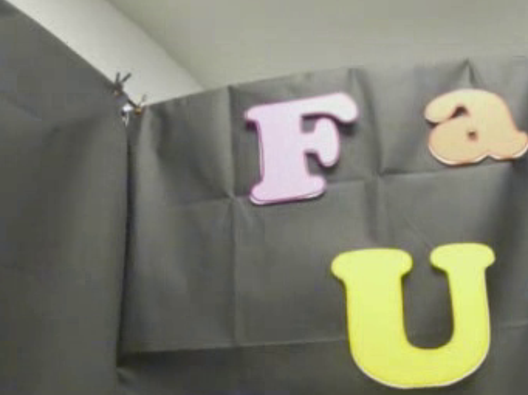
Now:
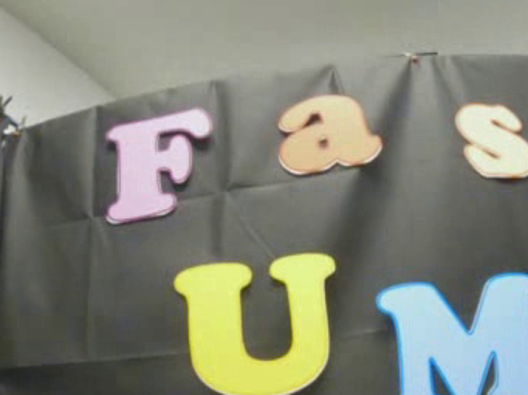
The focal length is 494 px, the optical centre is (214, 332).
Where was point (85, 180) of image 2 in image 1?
[224, 159]
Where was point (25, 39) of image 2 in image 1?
[118, 26]
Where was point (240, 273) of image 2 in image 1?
[401, 259]
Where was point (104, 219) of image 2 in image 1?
[247, 199]
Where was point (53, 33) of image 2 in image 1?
[146, 21]
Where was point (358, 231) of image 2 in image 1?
[510, 224]
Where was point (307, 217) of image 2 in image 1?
[460, 207]
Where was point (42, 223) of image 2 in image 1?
[176, 202]
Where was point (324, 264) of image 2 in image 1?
[484, 254]
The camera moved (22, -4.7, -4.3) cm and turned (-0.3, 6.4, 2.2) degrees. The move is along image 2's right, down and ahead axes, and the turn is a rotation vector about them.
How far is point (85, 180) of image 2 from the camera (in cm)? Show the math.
Match in image 1: (224, 159)
Lens distortion: too large to triangulate
Depth ≈ 129.7 cm
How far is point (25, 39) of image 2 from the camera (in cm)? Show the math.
Match in image 1: (118, 26)
Lens distortion: too large to triangulate
Depth ≈ 226.4 cm
